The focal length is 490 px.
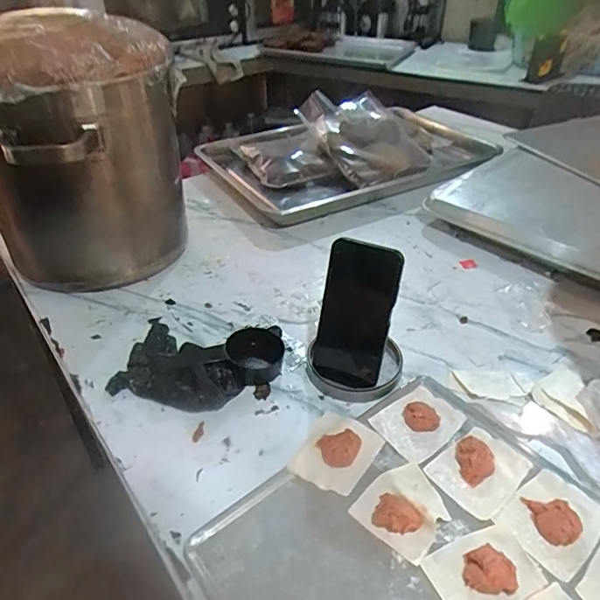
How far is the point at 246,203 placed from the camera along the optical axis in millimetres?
1011

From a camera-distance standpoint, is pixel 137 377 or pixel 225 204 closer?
pixel 137 377

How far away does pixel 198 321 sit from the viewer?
69.0cm

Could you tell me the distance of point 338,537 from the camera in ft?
1.440

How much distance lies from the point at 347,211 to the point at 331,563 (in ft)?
2.214

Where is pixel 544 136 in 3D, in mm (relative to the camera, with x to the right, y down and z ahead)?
(576, -384, 1155)

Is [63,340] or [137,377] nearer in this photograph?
[137,377]

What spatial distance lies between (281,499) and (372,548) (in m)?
0.093

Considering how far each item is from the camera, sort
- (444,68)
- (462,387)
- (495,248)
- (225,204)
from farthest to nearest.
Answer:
(444,68) > (225,204) > (495,248) > (462,387)

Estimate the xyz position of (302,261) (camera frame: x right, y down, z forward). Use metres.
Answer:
(0.004, -0.063, 0.793)

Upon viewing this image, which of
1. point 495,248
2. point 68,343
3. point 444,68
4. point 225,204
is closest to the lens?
point 68,343

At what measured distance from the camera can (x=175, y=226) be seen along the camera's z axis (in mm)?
782

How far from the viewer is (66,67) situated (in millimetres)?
560

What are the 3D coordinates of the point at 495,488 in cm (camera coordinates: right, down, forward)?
(18.9, 18.2, 47.4)

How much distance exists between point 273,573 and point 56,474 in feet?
3.576

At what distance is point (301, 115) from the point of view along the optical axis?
3.927 feet

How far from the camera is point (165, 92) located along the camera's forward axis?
0.699m

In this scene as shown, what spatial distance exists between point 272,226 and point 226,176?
24.8cm

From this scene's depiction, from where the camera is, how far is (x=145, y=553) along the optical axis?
1.240 m

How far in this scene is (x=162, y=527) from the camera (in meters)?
0.449

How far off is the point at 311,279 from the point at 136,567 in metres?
0.947

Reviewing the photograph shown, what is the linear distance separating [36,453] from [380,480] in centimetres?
116.7

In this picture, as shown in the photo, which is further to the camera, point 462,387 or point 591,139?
point 591,139
